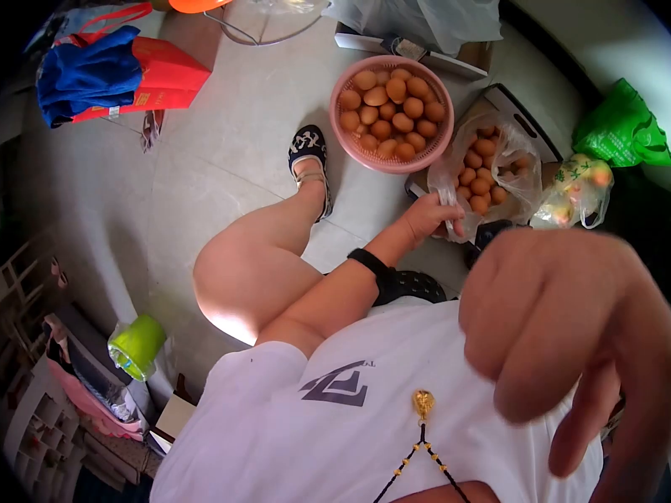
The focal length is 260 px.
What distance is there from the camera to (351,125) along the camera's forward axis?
506mm

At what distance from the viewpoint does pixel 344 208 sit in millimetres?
685

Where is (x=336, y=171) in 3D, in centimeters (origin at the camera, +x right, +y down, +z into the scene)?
(0.1, -21.0, 65.7)

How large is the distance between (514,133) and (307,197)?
1.375 ft

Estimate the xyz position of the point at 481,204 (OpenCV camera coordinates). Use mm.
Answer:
(358, -122, 559)

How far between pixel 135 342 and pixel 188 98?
100.5 centimetres

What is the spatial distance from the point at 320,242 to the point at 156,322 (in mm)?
927

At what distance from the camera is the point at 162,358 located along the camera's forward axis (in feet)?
5.41

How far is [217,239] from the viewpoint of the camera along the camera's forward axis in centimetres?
29.5

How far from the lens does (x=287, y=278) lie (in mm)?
303

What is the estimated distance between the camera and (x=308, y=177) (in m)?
0.59

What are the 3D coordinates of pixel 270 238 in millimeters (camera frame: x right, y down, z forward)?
(-87, -18, 340)

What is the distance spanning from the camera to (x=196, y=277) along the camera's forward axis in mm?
261

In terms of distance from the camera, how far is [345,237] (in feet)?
2.37

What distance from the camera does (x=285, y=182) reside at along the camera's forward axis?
676 millimetres
